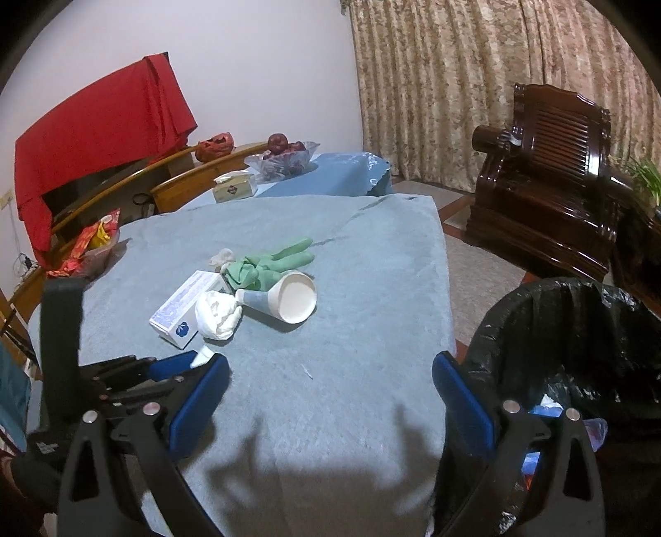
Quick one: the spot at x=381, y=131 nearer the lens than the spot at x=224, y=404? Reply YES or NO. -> NO.
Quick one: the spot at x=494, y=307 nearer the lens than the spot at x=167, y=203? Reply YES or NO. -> YES.
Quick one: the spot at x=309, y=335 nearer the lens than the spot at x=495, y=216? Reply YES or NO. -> YES.
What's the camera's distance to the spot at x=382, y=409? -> 167 millimetres.
